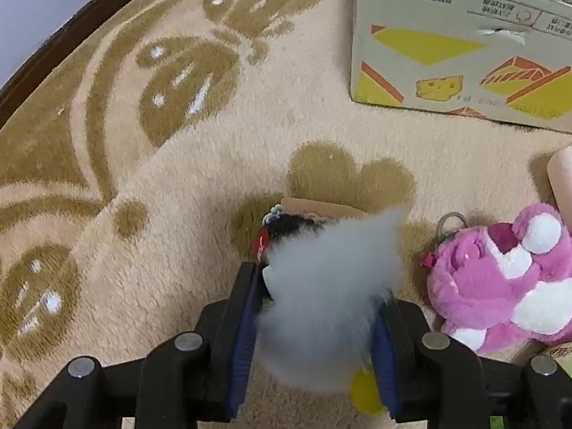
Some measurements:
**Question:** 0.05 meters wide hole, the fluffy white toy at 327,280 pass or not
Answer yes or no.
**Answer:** Yes

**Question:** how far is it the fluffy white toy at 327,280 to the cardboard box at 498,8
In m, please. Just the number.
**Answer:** 0.136

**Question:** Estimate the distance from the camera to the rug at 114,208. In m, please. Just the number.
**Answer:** 0.190

